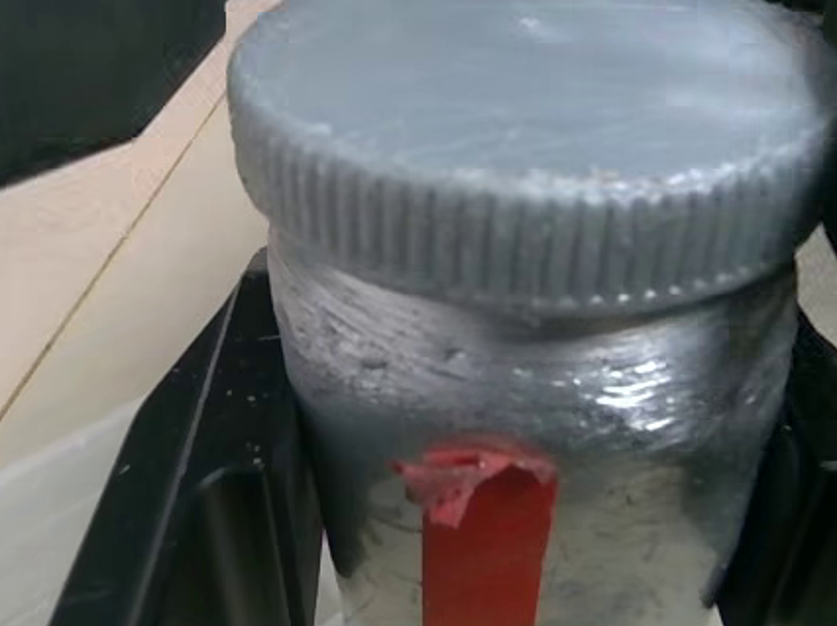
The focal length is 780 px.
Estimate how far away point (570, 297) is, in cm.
5.0
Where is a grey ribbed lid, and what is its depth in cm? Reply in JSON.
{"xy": [678, 195], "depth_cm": 4.8}
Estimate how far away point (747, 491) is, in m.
0.07
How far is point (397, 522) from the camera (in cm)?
6.4
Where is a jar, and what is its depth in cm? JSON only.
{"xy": [486, 322], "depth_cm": 5.3}
